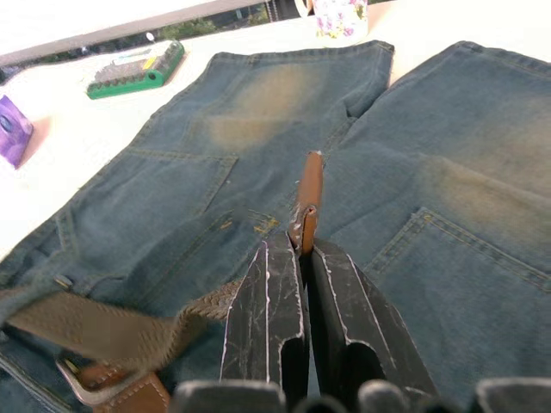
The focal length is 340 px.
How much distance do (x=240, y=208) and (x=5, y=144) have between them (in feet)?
1.22

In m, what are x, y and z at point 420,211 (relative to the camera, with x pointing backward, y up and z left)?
(-0.239, -0.003, -0.101)

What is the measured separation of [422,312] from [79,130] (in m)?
0.49

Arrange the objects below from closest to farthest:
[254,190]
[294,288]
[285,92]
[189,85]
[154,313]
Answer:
1. [294,288]
2. [154,313]
3. [254,190]
4. [285,92]
5. [189,85]

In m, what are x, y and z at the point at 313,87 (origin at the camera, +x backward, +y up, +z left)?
(-0.372, 0.132, -0.040)

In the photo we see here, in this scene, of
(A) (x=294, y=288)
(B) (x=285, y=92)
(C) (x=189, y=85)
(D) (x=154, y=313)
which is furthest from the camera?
(C) (x=189, y=85)

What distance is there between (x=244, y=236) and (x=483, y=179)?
0.18m

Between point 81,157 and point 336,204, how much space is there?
0.34 meters

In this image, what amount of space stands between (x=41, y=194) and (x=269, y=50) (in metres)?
0.35

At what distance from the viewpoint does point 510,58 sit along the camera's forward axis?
0.33m

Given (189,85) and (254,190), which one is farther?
(189,85)

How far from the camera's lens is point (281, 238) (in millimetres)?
88

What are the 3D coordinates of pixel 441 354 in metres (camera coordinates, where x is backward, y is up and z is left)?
(-0.182, -0.080, -0.088)

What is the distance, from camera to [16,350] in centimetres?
22.7

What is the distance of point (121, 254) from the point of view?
0.958 feet

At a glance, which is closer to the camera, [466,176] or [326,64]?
[466,176]

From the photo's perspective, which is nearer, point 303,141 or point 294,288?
point 294,288

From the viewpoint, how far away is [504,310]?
0.611 feet

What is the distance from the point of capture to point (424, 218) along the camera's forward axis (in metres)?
0.23

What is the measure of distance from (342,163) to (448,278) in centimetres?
12.0

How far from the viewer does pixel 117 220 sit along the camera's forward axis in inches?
12.69

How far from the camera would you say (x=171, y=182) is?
1.106 feet

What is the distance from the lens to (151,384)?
0.624ft
